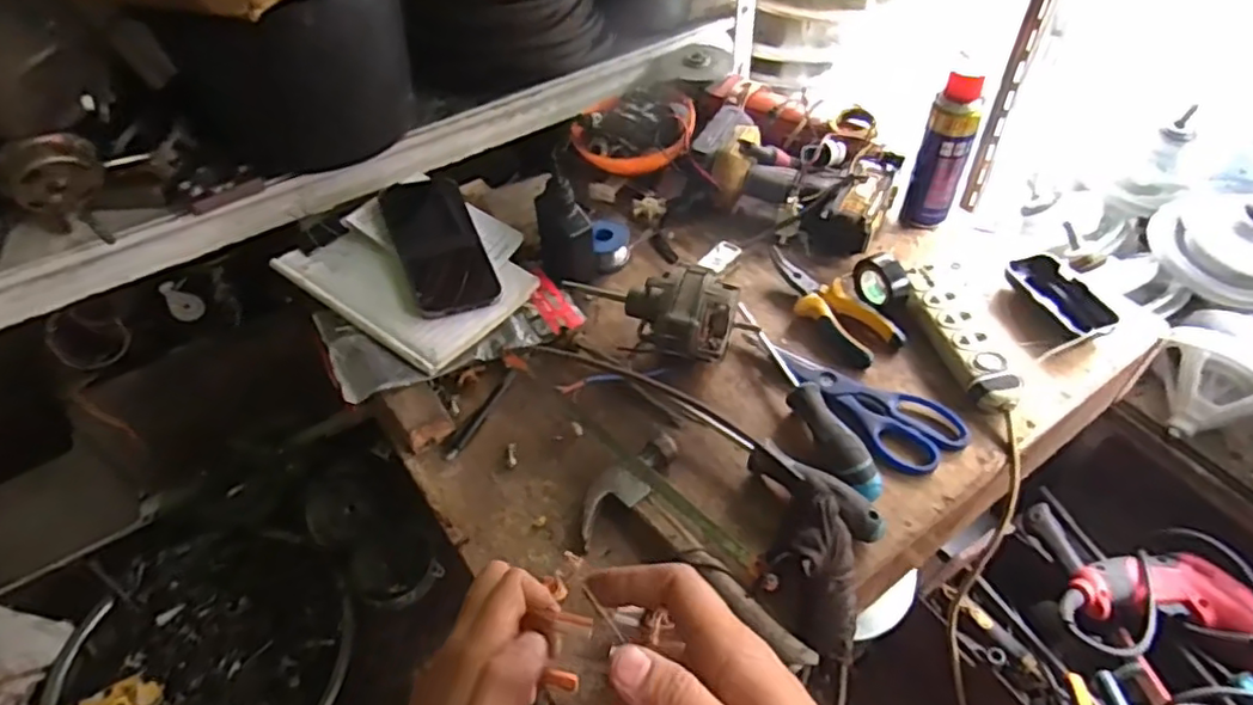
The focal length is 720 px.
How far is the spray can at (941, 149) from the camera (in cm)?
75.3
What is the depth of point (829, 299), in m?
0.692
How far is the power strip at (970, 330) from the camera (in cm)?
66.4
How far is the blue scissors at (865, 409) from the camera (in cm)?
64.2
